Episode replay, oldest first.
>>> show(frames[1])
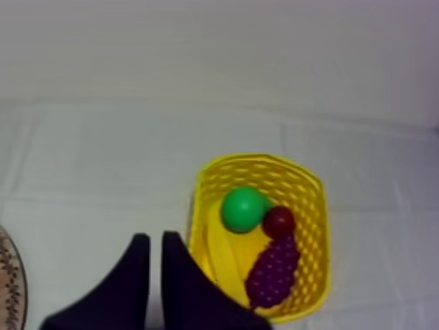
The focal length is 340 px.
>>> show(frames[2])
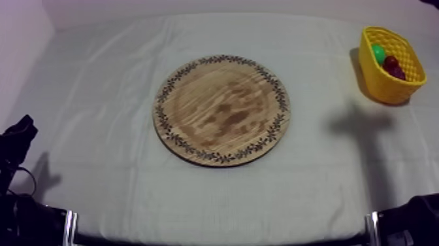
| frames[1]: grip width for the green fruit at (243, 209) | 6.2 cm. |
